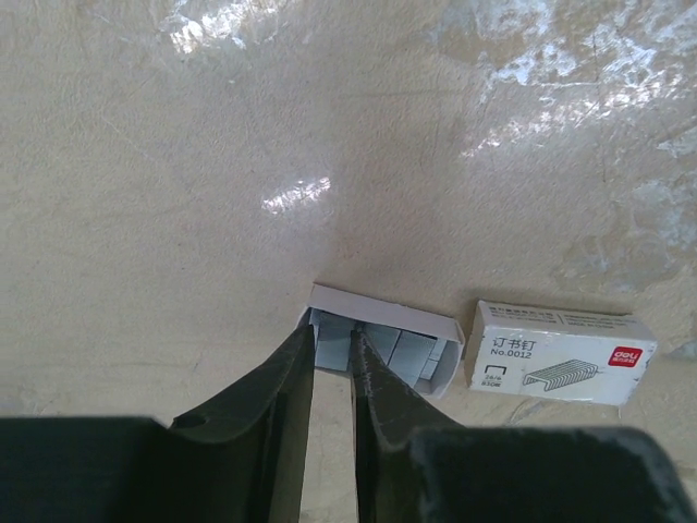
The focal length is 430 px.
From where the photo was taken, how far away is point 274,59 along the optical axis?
0.118 m

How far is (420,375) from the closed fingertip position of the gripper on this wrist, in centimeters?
3.8

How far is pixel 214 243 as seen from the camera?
0.153 m

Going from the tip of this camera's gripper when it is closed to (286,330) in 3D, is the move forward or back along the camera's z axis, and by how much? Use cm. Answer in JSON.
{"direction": "forward", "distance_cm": 2.2}

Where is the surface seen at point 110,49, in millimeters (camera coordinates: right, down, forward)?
(-71, -63, 122)

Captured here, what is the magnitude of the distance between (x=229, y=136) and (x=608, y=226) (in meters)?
0.120

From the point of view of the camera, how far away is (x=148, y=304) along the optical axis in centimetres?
17.2

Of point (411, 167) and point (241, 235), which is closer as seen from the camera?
point (411, 167)

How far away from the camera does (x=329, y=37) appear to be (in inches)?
4.44

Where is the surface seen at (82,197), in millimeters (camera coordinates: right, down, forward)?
(-97, -24, 150)

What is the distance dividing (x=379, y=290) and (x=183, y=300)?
79mm

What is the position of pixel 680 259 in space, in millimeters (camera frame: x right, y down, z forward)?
(103, -2, 133)

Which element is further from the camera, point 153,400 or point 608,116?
point 153,400

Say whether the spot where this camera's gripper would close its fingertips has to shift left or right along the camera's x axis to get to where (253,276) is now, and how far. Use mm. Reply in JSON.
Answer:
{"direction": "left", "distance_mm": 30}

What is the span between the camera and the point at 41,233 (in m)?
0.161

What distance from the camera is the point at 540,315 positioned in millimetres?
141

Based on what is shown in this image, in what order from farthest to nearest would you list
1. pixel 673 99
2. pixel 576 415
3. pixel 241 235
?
pixel 576 415 > pixel 241 235 > pixel 673 99

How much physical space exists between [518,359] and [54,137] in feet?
0.558

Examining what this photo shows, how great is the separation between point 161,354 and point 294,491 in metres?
0.119

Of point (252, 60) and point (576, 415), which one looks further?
point (576, 415)

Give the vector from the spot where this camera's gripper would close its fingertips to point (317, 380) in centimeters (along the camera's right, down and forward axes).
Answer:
(-0.8, 2.6, 3.5)

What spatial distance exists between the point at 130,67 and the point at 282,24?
4.9cm

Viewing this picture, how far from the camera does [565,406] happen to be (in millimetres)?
172

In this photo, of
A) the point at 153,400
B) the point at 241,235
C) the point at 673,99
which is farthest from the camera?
the point at 153,400

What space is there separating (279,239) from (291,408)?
76mm

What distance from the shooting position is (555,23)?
0.343 feet

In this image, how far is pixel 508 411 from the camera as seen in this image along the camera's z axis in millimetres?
178
